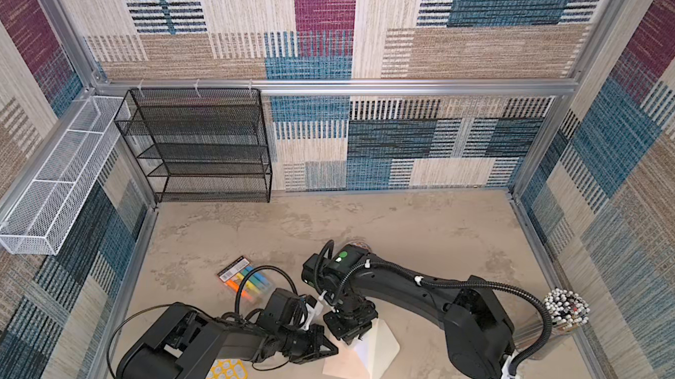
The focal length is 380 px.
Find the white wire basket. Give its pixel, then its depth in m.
(38, 223), 0.711 m
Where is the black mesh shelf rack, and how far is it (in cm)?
(191, 145), 111.2 cm
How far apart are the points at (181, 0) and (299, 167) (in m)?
0.528
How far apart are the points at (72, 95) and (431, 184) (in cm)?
102.6
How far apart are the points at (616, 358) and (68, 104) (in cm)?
137.6
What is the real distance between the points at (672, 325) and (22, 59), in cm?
133.9
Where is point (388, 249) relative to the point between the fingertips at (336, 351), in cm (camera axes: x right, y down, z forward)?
15.4, -23.1, 18.4
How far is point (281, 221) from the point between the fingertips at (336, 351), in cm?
43.4
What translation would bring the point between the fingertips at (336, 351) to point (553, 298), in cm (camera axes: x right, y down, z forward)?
43.7, -14.5, -11.9
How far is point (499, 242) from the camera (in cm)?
111.2
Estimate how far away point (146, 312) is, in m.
0.484
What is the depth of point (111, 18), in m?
0.837
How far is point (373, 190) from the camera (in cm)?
125.8
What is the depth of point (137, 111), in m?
0.963
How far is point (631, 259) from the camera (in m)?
0.812
